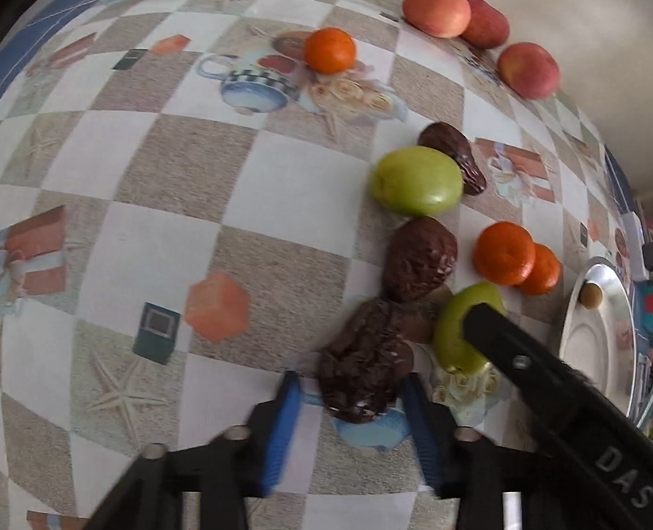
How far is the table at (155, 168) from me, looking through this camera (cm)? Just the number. 13.0
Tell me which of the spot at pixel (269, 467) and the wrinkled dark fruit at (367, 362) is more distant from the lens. wrinkled dark fruit at (367, 362)
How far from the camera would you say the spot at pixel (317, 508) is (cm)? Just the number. 11.0
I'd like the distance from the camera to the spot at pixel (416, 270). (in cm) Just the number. 12.7
